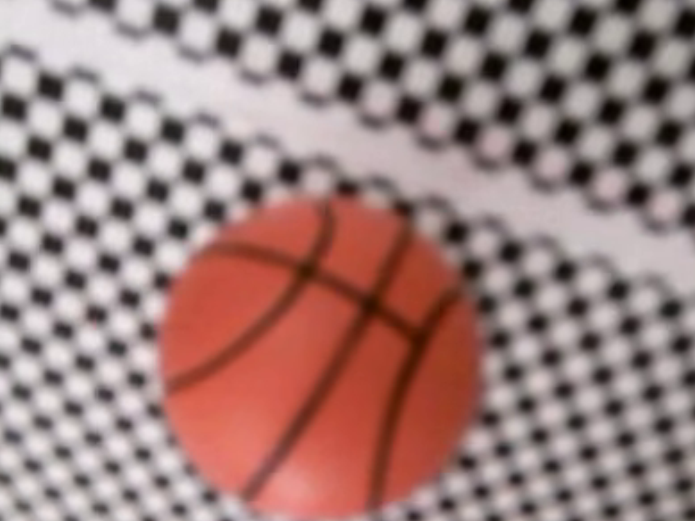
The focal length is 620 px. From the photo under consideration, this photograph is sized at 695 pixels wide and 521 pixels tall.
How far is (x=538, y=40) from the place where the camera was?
140 mm

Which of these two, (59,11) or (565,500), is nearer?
(59,11)

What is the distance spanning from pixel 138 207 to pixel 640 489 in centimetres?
14.4

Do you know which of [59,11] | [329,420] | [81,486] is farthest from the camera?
[81,486]

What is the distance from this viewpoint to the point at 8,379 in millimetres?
151

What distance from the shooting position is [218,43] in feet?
0.452

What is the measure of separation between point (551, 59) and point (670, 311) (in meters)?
0.067

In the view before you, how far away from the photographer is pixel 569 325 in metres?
0.149

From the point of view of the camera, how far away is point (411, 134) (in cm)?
13.8

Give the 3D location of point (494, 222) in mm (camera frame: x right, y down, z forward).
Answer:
(34, -9, 145)

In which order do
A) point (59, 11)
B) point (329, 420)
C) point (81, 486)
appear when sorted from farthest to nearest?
point (81, 486) → point (59, 11) → point (329, 420)

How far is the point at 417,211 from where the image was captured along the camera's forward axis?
0.142m

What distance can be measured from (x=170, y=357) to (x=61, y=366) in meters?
0.067

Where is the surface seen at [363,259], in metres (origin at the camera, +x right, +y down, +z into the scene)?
(0.002, 0.000, 0.095)

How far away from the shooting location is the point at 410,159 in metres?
0.139

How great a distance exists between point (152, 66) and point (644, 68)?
10.2cm

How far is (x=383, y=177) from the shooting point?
0.466ft

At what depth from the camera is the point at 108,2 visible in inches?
5.23

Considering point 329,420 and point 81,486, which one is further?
point 81,486

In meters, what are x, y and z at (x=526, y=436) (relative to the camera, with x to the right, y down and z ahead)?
(0.045, 0.045, 0.156)

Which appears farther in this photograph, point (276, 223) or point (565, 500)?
point (565, 500)

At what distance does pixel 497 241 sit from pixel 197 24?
8.0cm
